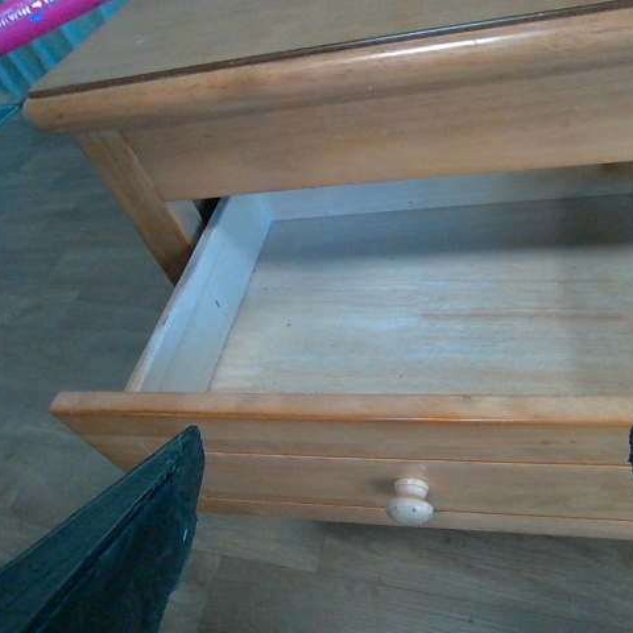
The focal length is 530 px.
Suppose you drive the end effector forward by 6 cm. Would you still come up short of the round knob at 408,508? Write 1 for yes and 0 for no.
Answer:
1
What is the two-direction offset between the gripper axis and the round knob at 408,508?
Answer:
You'd move 1.4 cm to the right and 14.8 cm down.
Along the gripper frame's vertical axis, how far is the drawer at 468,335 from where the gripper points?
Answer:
The TCP, moving up or down in the gripper's own frame to center on the drawer at 468,335, needs to go 13.1 cm down.
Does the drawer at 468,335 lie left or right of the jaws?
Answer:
I'd say right.
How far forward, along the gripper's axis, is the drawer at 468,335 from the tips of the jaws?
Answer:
25.3 cm along the approach axis.
